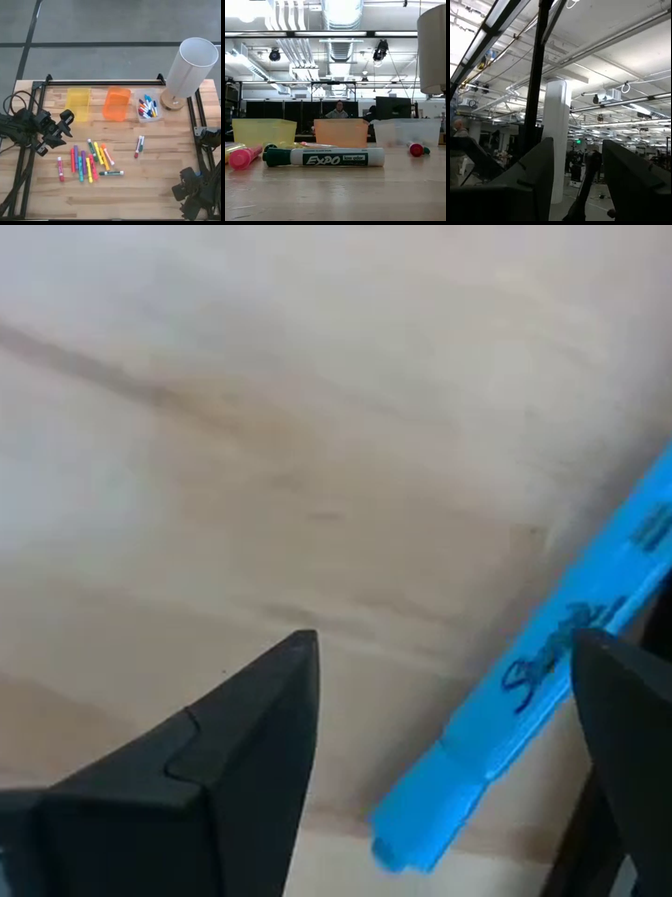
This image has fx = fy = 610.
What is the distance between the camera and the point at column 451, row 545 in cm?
12.6
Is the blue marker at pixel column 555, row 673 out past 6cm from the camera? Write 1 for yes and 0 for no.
1
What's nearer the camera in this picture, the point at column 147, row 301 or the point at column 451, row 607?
point at column 147, row 301
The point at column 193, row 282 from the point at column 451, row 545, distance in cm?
6.8
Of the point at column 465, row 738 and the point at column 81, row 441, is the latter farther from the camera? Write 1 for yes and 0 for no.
0
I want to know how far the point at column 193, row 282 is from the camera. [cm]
10.3
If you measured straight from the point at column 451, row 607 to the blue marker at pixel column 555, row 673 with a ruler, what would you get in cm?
2.6
